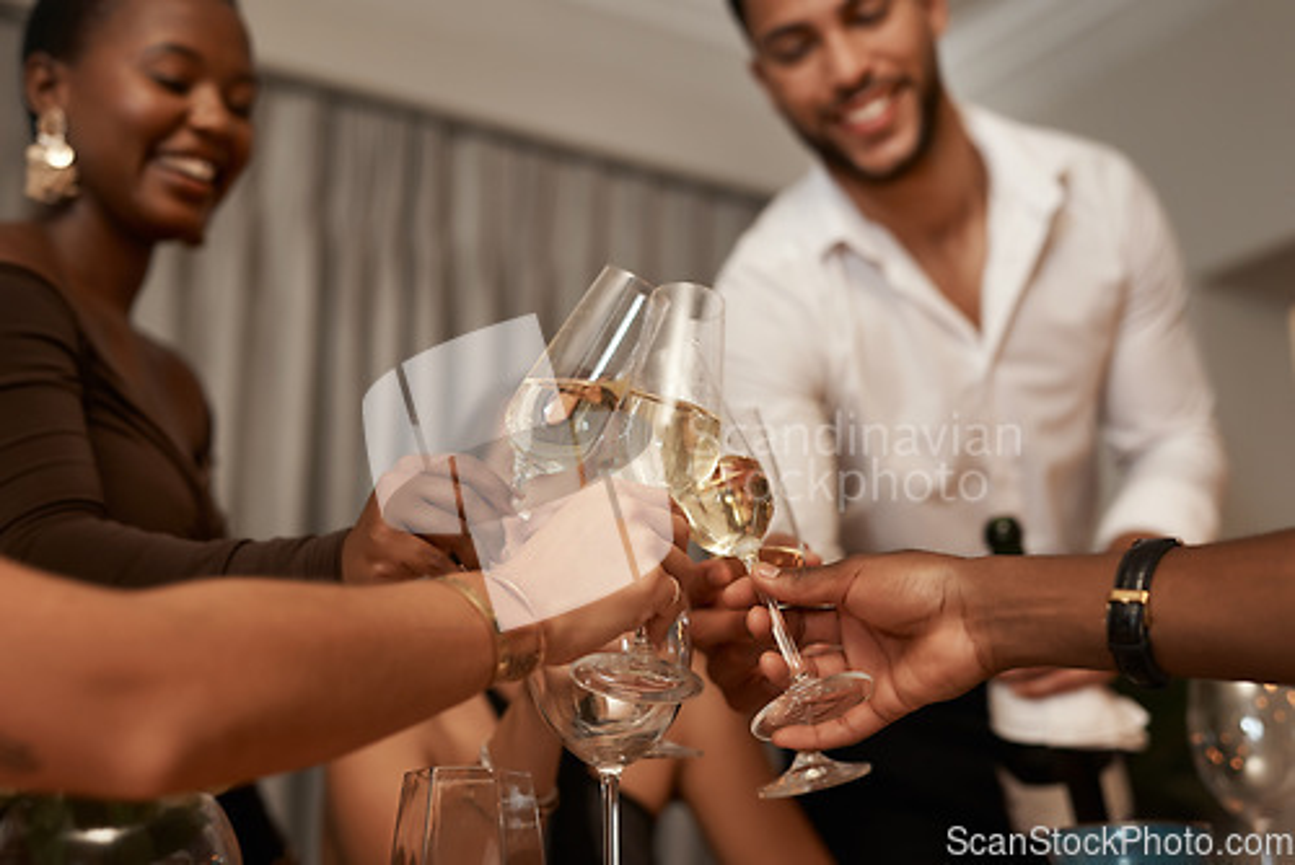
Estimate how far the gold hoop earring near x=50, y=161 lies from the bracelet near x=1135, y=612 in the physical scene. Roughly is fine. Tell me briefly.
Estimated: 76 centimetres.
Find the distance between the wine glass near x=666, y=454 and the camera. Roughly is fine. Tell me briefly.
Looks like 104 centimetres.
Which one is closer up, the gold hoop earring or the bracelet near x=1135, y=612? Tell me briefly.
The bracelet, I think.
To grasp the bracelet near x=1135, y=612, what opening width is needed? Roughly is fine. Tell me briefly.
Somewhere near 2 centimetres.
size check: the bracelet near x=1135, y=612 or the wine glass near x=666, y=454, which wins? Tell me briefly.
Looks like the wine glass.
